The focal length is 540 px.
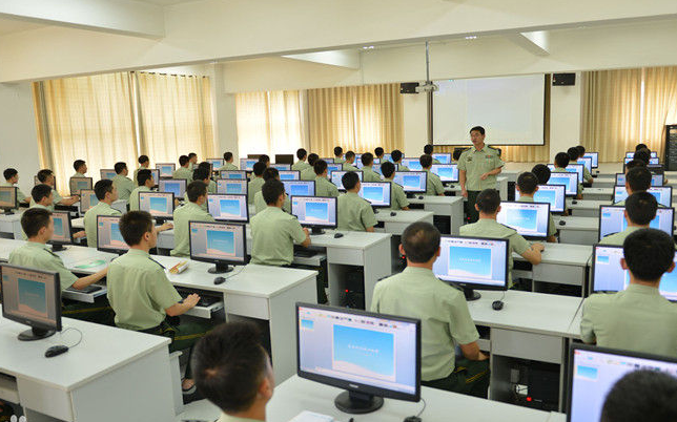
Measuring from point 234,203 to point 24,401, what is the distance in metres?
3.60

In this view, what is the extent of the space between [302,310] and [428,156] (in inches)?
259

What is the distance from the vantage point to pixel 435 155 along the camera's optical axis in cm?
1140

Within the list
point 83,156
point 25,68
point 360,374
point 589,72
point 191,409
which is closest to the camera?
point 360,374

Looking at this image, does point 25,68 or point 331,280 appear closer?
point 331,280

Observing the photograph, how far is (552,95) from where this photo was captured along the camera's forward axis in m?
12.3

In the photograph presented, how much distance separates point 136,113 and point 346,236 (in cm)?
816

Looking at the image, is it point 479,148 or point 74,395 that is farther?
point 479,148

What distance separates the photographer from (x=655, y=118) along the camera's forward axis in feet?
41.6

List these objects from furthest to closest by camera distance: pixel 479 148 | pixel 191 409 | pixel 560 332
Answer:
pixel 479 148 → pixel 191 409 → pixel 560 332

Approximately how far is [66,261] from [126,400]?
8.91 feet

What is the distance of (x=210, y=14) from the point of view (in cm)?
686

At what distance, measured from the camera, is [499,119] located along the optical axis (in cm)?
1347

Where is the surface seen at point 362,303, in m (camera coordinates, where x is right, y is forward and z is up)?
(0.24, 5.36, -0.92)

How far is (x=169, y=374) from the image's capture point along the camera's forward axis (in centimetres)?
298

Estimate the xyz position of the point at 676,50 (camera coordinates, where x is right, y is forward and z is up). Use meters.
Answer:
(5.78, 9.10, 2.74)

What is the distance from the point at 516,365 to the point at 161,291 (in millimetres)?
2317

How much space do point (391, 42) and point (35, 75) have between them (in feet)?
19.9

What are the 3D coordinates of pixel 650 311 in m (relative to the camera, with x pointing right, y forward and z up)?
(1.28, 2.20, -0.41)

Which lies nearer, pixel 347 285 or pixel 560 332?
pixel 560 332

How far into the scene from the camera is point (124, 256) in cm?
355

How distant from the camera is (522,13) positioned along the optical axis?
5.14 meters

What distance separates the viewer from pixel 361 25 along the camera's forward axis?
19.6 ft
